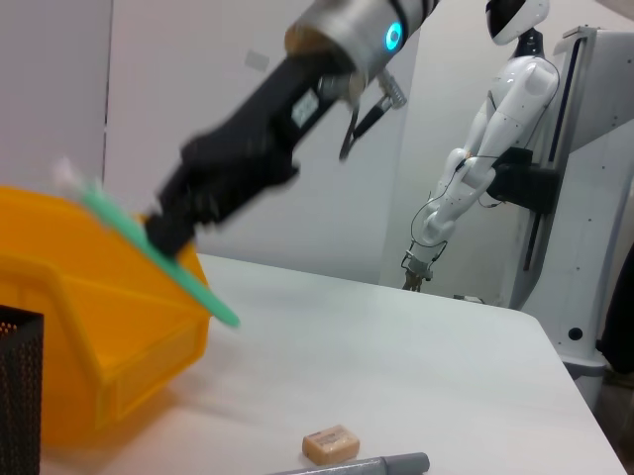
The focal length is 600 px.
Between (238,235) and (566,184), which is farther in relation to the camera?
(566,184)

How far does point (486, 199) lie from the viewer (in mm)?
2314

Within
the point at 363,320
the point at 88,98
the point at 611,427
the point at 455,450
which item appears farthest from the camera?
the point at 611,427

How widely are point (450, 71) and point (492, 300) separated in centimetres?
96.7

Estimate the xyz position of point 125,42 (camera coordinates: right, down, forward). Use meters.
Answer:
(-0.249, -0.267, 0.819)

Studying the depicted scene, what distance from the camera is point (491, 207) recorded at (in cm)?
244.2

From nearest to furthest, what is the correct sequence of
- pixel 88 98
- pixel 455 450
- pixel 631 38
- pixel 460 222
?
pixel 455 450 < pixel 88 98 < pixel 631 38 < pixel 460 222

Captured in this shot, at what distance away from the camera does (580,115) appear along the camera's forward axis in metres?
1.848

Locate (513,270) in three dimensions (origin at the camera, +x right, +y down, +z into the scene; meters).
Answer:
(0.696, 0.105, 2.082)

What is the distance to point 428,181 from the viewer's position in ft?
8.381

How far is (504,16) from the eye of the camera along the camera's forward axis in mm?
1947

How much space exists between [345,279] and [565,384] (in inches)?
13.63

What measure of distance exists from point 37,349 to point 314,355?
0.966ft

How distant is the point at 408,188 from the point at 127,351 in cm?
219.3

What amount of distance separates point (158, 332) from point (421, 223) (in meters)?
1.647

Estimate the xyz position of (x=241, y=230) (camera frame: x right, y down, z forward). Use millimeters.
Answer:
(-98, -14, 852)

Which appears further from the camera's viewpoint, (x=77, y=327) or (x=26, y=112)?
(x=26, y=112)

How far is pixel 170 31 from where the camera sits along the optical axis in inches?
31.71

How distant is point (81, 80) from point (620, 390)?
7.726 feet

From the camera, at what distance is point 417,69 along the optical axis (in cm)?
246.6

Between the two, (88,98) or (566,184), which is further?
(566,184)

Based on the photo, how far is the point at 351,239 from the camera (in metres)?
0.831

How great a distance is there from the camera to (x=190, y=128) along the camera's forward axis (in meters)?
0.831
